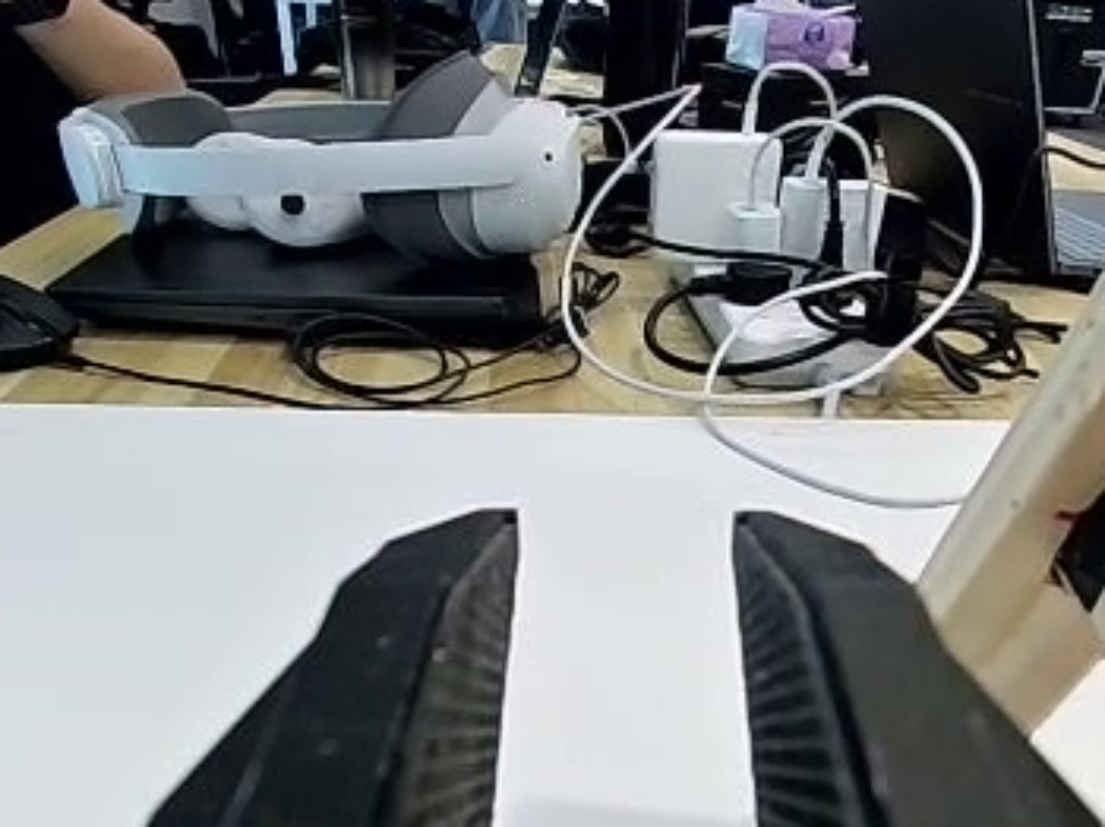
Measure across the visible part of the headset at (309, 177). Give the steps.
Actual size ≈ 29.4 cm
Edges: (84, 206), (579, 143)
Size in pixels = √((579 - 84)² + (206 - 143)²) = 499 px
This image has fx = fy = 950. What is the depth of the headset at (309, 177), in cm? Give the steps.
Distance = focal length × actual size / size in pixels = 950 × 29.4 / 499 = 56.0 cm
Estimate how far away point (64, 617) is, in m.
0.309
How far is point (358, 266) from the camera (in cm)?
58.8
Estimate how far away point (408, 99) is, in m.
0.568
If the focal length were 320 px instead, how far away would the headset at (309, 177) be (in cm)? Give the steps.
Distance = focal length × actual size / size in pixels = 320 × 29.4 / 499 = 18.9 cm
